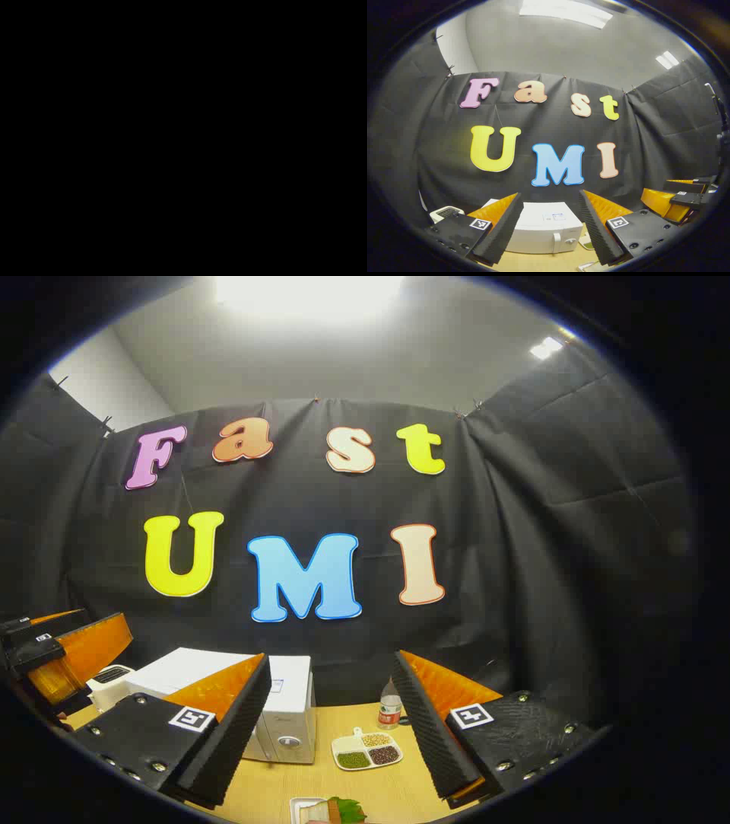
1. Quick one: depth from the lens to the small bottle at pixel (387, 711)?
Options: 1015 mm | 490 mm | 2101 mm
490 mm
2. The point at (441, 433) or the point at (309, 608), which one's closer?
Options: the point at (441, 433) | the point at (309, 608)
the point at (309, 608)
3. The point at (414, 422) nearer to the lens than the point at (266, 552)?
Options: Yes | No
No
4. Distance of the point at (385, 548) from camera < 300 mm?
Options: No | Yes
No
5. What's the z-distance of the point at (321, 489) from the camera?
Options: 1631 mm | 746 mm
746 mm
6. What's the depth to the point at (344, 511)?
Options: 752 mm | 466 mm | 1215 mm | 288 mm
752 mm
